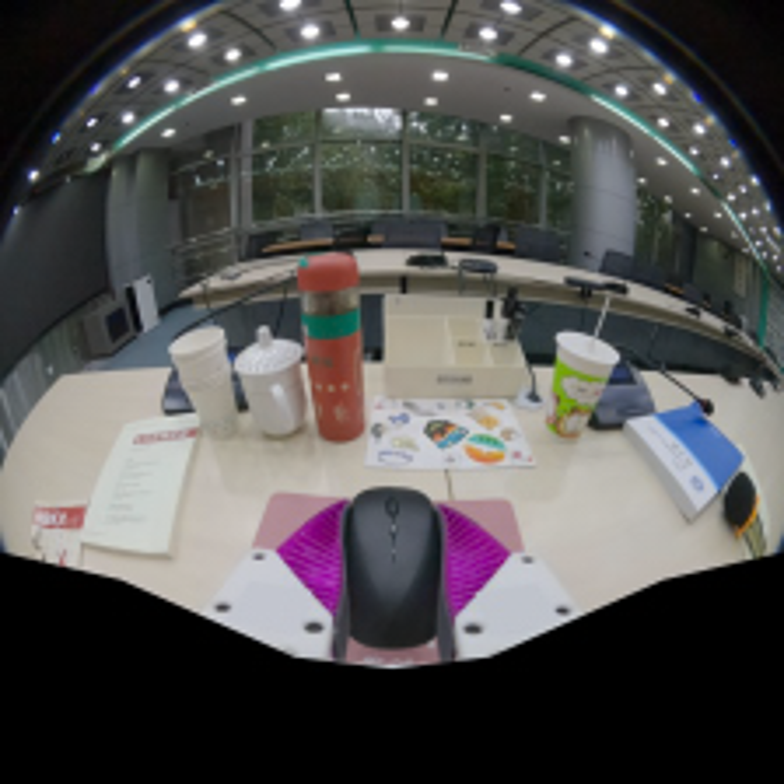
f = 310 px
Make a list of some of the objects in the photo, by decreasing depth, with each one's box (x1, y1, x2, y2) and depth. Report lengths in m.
beige storage box: [385, 294, 528, 399], 0.476 m
sticker sheet: [368, 396, 536, 469], 0.403 m
white paper cup: [182, 371, 238, 438], 0.350 m
white lidded mug: [234, 326, 304, 438], 0.328 m
white paper cup: [168, 326, 231, 385], 0.312 m
white paper cup: [546, 332, 620, 441], 0.307 m
red thermos bottle: [298, 252, 364, 441], 0.296 m
pink mouse pad: [252, 494, 522, 668], 0.288 m

